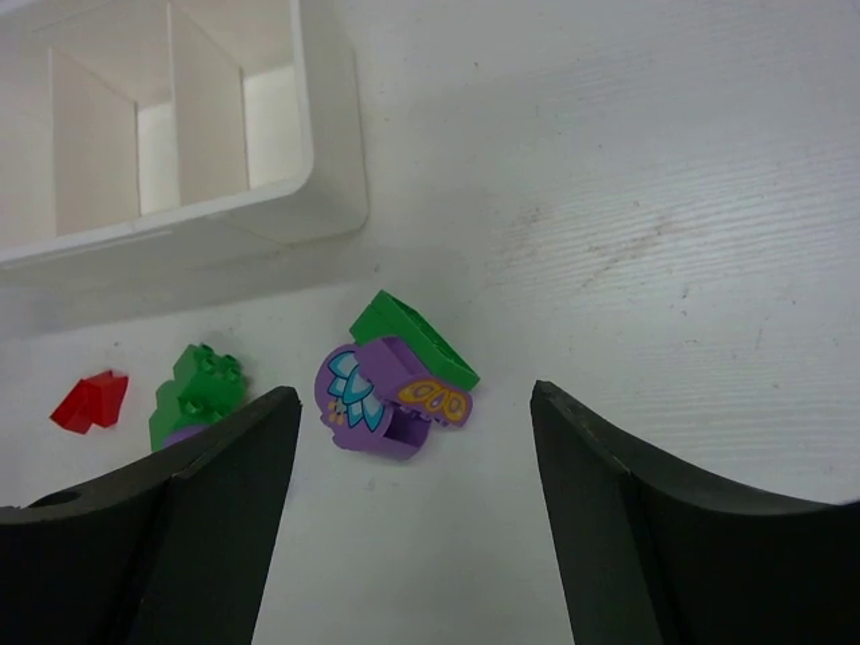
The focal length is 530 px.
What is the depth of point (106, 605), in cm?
6.3
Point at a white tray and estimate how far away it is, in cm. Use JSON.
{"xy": [180, 135], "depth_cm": 27.5}
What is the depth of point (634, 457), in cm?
9.0
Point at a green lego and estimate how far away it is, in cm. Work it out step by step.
Position in the image: (386, 316)
Opposite edges: (362, 311), (475, 385)
Size in pixels = sqrt((475 - 362)^2 + (385 - 311)^2) = 135 px
True size ≈ 7.1 cm
Distance = focal length * true size / size in pixels = 530 * 7.1 / 135 = 27.9 cm
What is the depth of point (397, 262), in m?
0.308
